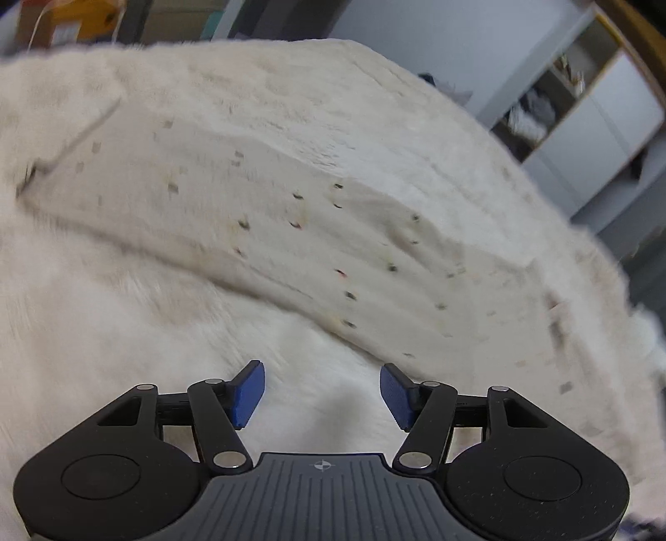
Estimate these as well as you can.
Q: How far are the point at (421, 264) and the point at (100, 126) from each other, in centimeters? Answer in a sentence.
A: The 3D distance between the point at (421, 264) and the point at (100, 126) comes to 31.9 cm.
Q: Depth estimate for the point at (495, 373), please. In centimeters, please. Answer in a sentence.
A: The camera is separated from the point at (495, 373) by 26.5 cm.
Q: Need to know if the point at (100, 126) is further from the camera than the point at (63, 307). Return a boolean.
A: true
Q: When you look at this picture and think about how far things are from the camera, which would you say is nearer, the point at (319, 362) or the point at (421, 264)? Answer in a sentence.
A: Of the two, the point at (319, 362) and the point at (421, 264), the one nearest the camera is the point at (319, 362).
